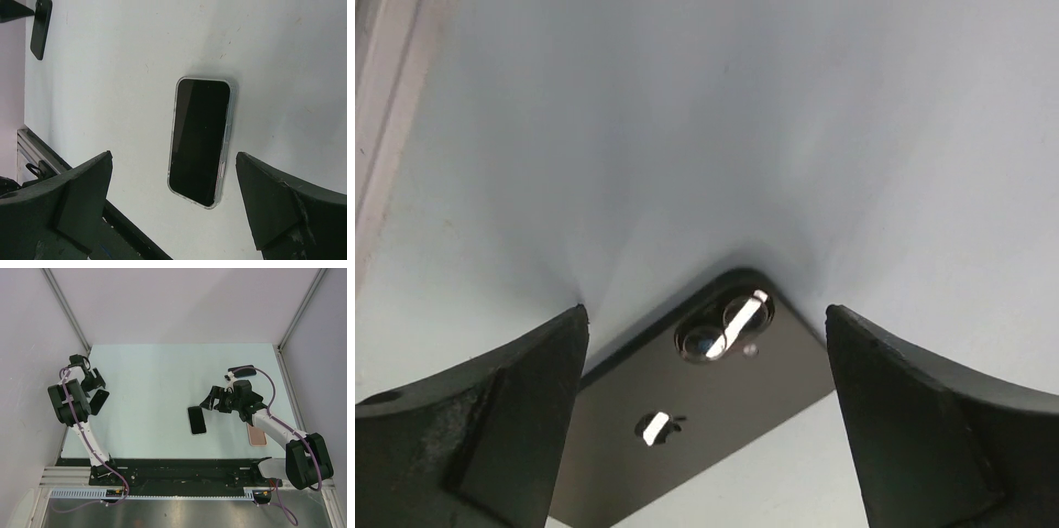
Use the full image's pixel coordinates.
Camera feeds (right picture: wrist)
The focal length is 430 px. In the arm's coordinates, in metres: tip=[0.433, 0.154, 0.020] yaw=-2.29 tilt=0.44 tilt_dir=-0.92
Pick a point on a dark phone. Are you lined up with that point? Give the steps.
Dark phone: pixel (696, 396)
Spot straight below the gripper: (705, 318)
Offset right in the image ≈ -0.005 m
Offset up in the image ≈ -0.037 m
Image right, in the arm's axes = (cos(yaw), sin(yaw)) = (cos(-2.29), sin(-2.29)) = (-0.659, -0.752)
Image up, in the arm's axes = (-sin(yaw), cos(yaw)) = (0.752, -0.659)
Move = offset right * image right + offset up * image up = -0.005 * (-0.659, -0.752) + (-0.037) * (0.752, -0.659) = (-0.025, 0.028) m
Target = tip + move = (0.433, 0.154) + (-0.025, 0.028) = (0.408, 0.182) m
Distance to move = sqrt((-0.025)^2 + 0.028^2) = 0.038 m
Lined up (within 0.02 m)? 0.038 >= 0.02, so no
